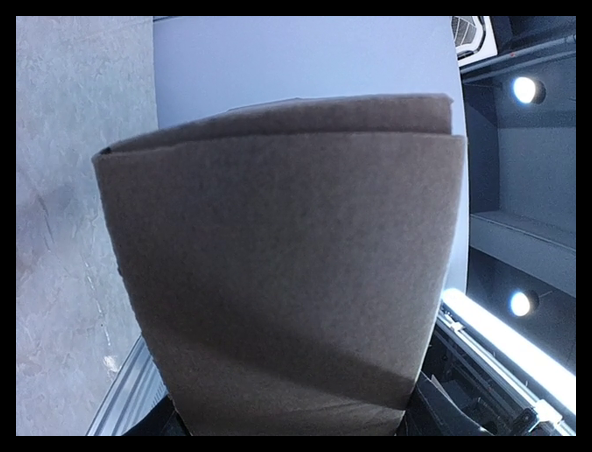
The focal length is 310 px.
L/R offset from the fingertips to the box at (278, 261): 0.2 inches to the left.
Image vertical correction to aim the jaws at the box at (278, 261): Up.
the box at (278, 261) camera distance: 2.2 inches.
